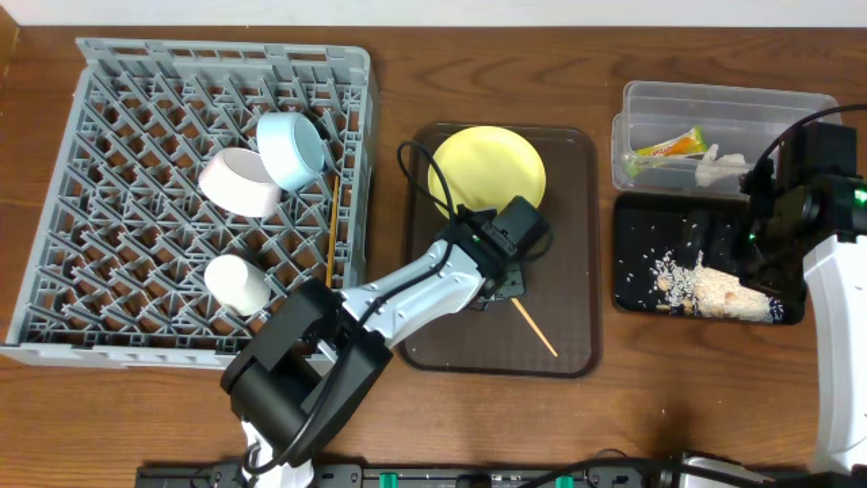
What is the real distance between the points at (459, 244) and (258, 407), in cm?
25.4
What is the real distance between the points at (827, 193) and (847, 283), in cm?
7.5
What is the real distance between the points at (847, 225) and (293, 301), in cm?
42.4
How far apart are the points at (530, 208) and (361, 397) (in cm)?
31.1
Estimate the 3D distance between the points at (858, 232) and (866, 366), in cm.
10.4
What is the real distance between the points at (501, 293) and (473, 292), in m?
0.206
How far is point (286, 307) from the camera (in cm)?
47.3
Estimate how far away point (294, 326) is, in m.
0.470
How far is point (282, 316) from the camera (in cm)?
47.4
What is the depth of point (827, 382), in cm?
45.2
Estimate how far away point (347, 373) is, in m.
0.456
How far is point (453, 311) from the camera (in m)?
0.618
